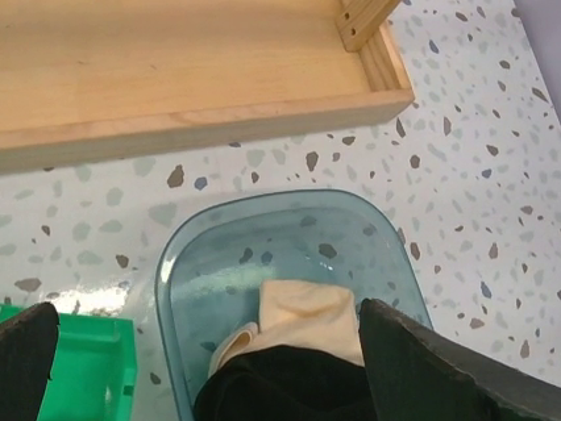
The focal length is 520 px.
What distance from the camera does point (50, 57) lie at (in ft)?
1.587

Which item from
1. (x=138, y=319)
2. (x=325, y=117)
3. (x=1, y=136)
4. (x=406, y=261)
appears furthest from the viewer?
(x=325, y=117)

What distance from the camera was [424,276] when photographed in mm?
593

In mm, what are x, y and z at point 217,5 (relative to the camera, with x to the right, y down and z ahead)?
(-71, -232, 583)

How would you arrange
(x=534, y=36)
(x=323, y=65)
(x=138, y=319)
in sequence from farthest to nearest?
1. (x=534, y=36)
2. (x=323, y=65)
3. (x=138, y=319)

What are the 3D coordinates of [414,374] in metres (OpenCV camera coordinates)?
(0.027, 0.034, 0.107)

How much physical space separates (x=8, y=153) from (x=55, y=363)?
0.589 ft

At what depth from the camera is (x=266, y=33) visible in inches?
23.57

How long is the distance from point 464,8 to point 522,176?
0.850 ft

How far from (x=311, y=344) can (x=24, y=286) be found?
25.4cm

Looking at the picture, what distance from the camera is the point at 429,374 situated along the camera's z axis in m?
0.099

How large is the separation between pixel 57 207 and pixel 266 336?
0.222m

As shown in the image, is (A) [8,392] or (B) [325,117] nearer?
(A) [8,392]

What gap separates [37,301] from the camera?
42.0 cm

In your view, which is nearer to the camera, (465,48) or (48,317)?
(48,317)

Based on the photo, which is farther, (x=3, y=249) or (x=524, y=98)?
(x=524, y=98)

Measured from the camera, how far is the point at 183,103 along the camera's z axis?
52.8 centimetres

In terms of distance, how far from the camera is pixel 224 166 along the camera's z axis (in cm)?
53.2

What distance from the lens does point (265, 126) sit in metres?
0.528

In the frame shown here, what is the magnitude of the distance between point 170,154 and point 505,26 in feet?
1.852

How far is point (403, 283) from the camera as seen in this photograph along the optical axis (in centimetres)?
49.6

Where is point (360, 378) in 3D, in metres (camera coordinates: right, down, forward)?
(0.066, 0.141, 0.433)

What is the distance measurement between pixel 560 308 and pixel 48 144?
0.621 m
